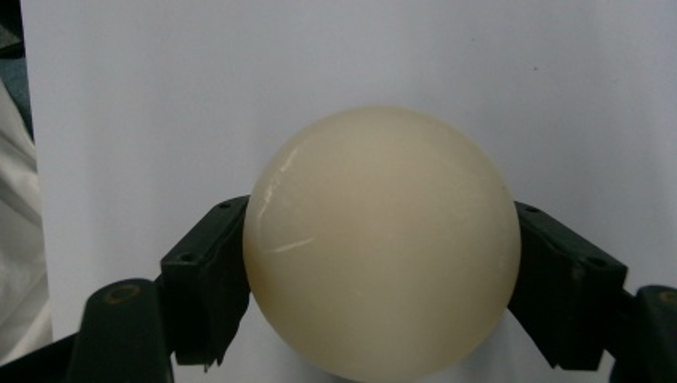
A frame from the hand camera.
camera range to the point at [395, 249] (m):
0.069
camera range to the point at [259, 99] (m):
0.119
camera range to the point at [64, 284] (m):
0.121
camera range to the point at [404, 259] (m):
0.069
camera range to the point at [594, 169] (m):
0.108
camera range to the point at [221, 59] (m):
0.121
